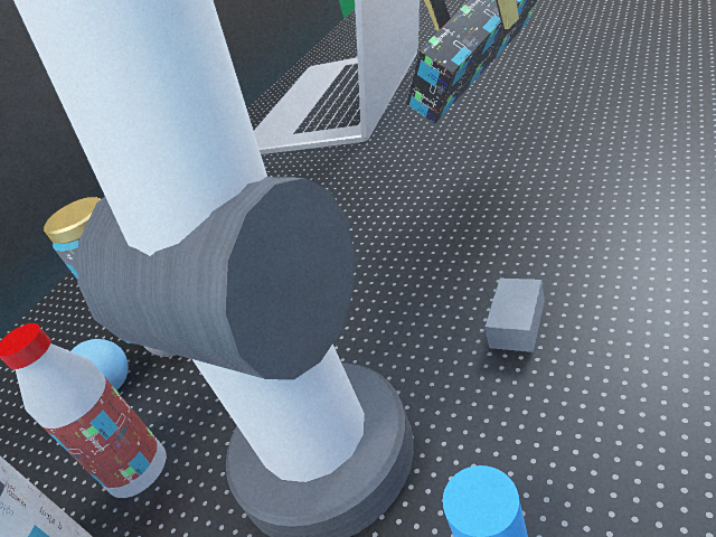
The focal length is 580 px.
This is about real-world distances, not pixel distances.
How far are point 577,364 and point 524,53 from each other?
64.8 cm

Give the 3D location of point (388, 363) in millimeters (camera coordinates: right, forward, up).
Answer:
(26, 490, -80)

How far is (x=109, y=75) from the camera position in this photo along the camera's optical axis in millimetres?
231

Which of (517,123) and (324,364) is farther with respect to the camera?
(517,123)

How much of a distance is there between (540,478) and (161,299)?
264 mm

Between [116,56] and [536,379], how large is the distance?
0.351 metres

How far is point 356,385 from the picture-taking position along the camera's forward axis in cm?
43.4

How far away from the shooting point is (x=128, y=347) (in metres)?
0.615

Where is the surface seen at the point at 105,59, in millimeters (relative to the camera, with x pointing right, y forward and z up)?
(-100, 228, 83)

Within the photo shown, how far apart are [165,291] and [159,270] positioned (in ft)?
0.035

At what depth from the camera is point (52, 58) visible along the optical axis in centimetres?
23.6

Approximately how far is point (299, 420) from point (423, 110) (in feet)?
1.188

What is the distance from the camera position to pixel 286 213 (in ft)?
0.914

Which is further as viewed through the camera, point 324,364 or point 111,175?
point 324,364

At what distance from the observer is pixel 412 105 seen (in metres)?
0.592

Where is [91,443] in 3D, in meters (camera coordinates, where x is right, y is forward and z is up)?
(-0.194, 0.419, -0.127)

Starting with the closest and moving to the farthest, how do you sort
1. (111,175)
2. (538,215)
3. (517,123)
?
1. (111,175)
2. (538,215)
3. (517,123)

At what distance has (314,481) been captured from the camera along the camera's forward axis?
380 millimetres

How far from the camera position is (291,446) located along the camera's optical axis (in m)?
0.359

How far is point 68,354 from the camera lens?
0.409 meters

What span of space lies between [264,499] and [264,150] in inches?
24.53

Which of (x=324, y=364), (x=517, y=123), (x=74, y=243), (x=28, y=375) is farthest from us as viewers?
(x=517, y=123)
